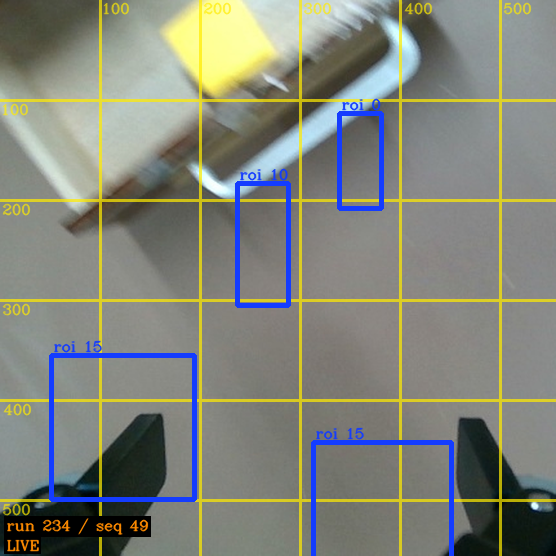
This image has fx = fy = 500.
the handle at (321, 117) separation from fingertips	0.233m
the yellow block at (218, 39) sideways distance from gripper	left 0.070m
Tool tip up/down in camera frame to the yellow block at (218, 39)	up
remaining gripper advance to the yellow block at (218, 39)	0.174m
